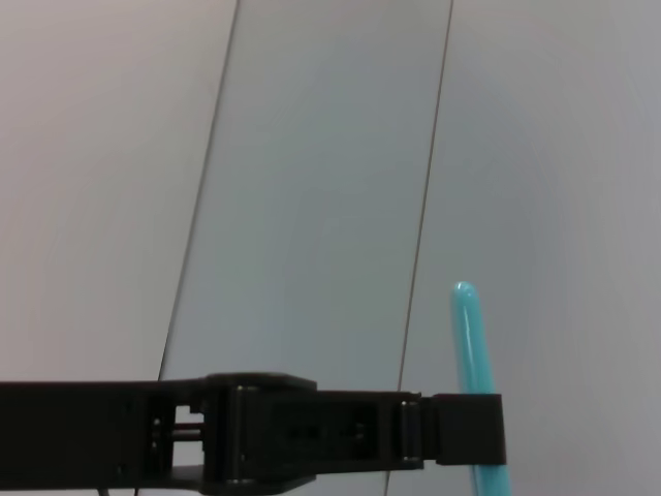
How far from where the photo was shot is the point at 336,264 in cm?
65.0

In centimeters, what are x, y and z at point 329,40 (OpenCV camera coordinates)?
(-0.9, -24.9, 75.0)

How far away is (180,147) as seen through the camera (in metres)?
0.870

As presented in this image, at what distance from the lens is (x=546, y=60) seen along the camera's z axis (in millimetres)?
523

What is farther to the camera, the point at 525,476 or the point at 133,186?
the point at 133,186

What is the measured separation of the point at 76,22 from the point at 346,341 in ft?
1.721

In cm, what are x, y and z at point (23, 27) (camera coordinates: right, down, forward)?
(-36.6, -25.9, 73.5)

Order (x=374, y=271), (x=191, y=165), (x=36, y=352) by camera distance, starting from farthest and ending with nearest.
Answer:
(x=191, y=165), (x=36, y=352), (x=374, y=271)

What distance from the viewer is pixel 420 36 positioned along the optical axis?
636 millimetres

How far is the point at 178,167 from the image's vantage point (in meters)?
0.866

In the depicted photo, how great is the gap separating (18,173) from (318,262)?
36.6 cm

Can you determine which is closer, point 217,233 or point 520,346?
point 520,346

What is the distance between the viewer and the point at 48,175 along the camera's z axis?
0.749 m

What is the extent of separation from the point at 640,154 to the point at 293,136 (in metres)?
0.417

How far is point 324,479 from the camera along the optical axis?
589mm

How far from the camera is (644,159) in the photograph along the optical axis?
44.5 centimetres

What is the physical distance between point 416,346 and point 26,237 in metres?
0.476

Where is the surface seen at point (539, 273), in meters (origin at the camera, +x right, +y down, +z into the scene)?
(0.155, 0.018, 0.481)

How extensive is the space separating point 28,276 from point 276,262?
286 millimetres

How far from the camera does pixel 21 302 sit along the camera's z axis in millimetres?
722

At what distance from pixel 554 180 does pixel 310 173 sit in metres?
0.305

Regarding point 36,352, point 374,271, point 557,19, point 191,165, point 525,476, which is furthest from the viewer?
point 191,165
